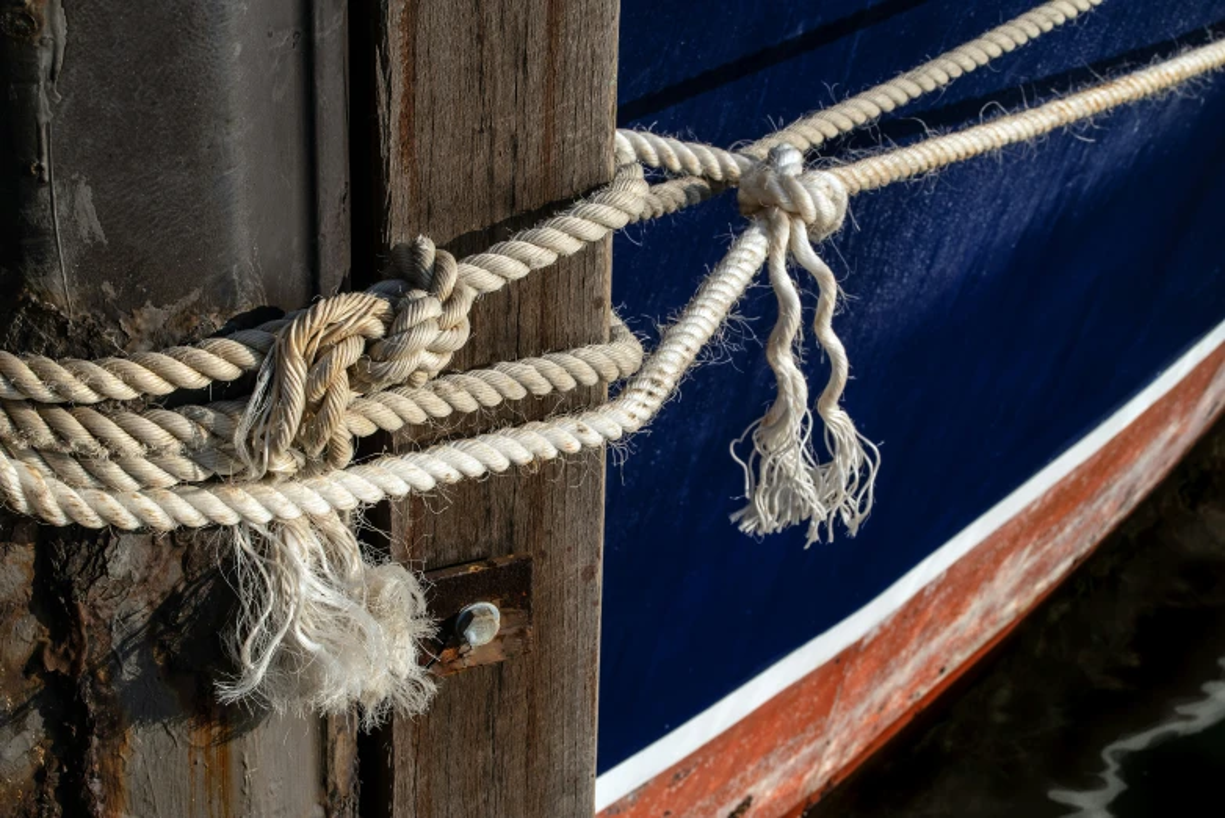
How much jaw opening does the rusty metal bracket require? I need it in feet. roughly 0.3 ft
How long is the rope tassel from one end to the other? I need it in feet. roughly 1.1 ft
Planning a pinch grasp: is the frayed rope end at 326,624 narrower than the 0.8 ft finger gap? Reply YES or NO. YES
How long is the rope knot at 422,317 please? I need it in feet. roughly 0.3 ft
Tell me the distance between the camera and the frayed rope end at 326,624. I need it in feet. roughly 4.1 ft
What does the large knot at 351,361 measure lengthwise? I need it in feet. roughly 0.6 ft
